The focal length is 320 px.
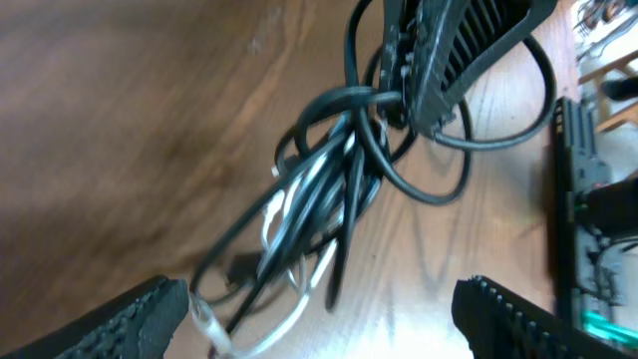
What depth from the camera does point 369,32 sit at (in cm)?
44.0

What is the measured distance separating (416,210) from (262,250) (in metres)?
0.171

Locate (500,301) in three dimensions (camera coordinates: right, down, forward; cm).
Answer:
(4.3, 2.9, 7.8)

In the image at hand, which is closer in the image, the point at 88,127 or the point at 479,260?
the point at 88,127

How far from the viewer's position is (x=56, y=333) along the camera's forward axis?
6.1 cm

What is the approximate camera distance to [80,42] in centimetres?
30.9

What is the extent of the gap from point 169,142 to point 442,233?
29.2 centimetres

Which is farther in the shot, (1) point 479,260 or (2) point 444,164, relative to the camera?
(2) point 444,164

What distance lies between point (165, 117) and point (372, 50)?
10.68 inches

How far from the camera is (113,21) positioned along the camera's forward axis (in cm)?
32.8

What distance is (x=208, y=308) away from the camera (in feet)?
0.811

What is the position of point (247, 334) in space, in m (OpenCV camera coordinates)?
(-0.058, 0.123, 0.256)

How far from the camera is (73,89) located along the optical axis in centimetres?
28.9

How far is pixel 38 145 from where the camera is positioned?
26.3cm

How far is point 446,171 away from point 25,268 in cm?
40.3

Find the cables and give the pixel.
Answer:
(319, 194)

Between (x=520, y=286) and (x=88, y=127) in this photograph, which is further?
(x=520, y=286)

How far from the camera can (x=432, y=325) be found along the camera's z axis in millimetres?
308
